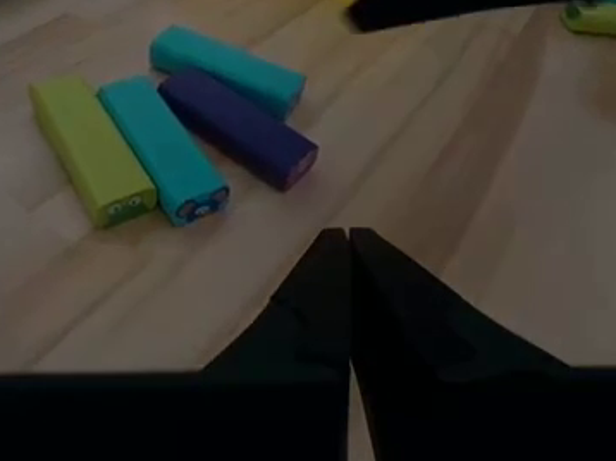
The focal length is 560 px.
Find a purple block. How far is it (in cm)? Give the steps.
Position in the image: (227, 119)
Edges: (166, 80), (305, 172)
Span in pixels = √((305 − 166)² + (172 − 80)²) = 167 px
Actual span ≈ 7.8 cm
Distance = focal length × actual span / span in pixels = 560 × 7.8 / 167 = 26.2 cm
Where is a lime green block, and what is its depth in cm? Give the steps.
Position in the image: (116, 191)
Edges: (63, 162), (118, 133)
Span in pixels = √((118 − 63)² + (162 − 133)²) = 62 px
Actual span ≈ 2.4 cm
Distance = focal length × actual span / span in pixels = 560 × 2.4 / 62 = 21.7 cm
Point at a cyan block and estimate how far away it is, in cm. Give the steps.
Position in the image: (269, 83)
Edges: (154, 41), (298, 99)
Span in pixels = √((298 − 154)² + (99 − 41)²) = 155 px
Actual span ≈ 7.7 cm
Distance = focal length × actual span / span in pixels = 560 × 7.7 / 155 = 27.8 cm
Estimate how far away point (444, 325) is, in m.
0.066
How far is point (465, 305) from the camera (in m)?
0.072
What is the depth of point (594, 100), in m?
0.334
